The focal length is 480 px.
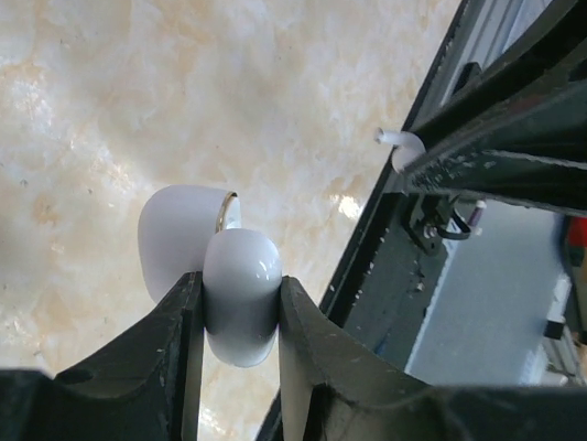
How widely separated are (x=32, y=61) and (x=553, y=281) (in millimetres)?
849

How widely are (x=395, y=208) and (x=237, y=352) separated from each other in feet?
1.051

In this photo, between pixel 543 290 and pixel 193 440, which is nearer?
pixel 193 440

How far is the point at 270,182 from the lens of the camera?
1.019 feet

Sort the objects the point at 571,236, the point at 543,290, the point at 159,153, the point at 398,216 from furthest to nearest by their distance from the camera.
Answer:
the point at 571,236 > the point at 543,290 > the point at 398,216 > the point at 159,153

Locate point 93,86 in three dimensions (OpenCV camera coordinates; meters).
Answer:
(-0.094, -0.063, 0.214)

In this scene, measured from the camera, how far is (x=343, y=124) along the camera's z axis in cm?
36.3

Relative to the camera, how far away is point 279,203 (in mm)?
319

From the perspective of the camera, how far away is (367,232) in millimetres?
412

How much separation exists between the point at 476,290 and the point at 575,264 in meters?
0.444

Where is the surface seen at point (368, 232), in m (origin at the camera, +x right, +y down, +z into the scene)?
(0.062, 0.010, 0.414)

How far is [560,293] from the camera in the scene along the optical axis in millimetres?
868

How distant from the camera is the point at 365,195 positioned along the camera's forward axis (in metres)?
0.397

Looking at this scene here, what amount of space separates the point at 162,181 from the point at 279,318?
14.2cm

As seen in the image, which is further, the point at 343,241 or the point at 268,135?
the point at 343,241

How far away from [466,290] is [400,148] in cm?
37.8

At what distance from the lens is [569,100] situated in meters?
0.190

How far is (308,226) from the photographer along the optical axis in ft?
1.130

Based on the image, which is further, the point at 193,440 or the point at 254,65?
the point at 254,65

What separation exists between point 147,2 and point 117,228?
0.114m

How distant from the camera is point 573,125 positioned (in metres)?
0.198

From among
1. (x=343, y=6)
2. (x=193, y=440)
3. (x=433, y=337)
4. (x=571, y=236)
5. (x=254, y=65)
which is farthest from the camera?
(x=571, y=236)

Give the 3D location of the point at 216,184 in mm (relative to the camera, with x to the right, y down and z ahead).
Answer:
(-45, -21, 276)
